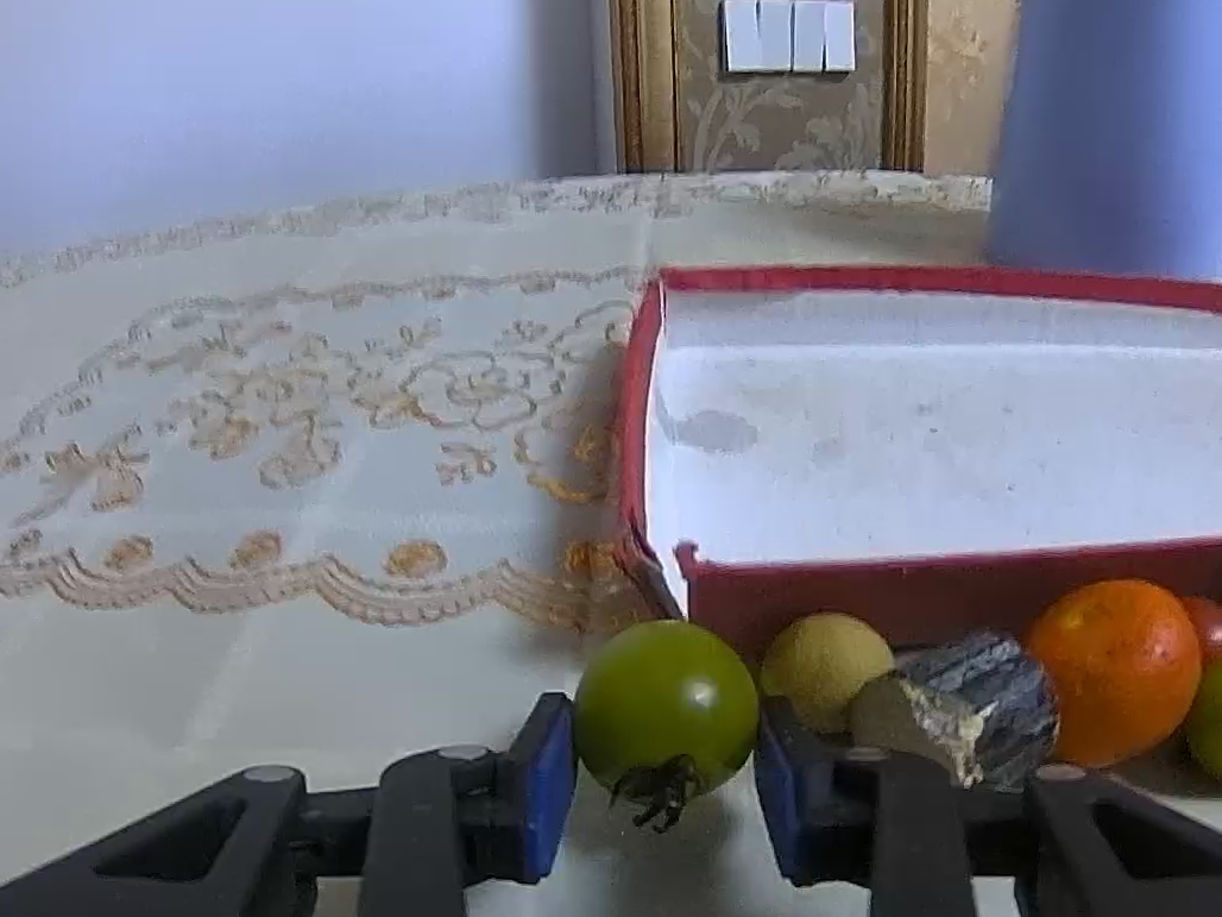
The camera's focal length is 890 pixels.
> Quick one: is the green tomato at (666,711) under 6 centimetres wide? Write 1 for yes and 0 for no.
1
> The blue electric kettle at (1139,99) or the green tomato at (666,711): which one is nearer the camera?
The green tomato.
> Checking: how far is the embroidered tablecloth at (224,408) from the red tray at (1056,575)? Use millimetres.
Roughly 320 millimetres.
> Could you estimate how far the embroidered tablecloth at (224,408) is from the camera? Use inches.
Roughly 13.4 inches.
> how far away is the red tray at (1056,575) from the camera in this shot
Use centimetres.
Roughly 19.0 centimetres.
